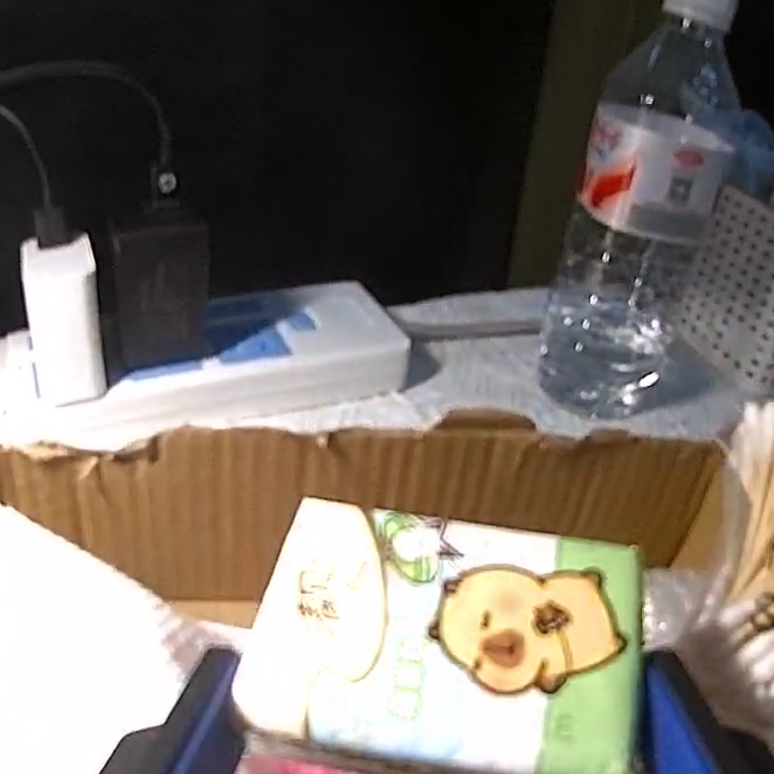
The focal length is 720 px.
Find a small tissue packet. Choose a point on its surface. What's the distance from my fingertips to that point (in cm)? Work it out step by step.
Where the fingertips would meet: at (432, 669), depth ≈ 13.1 cm
Small tissue packet: at (423, 649), depth ≈ 10.9 cm
Forward = object depth - fingertip depth = 10.9 - 13.1 = -2.2 cm
Right of the fingertips ≈ -0.1 cm
Down from the fingertips ≈ -0.9 cm
Straight-line distance = √(forward² + right² + down²) = √((-2.2)² + (-0.1)² + (-0.9)²) = 2.4 cm
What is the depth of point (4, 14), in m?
0.45
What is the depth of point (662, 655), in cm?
11.1
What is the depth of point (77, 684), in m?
0.15
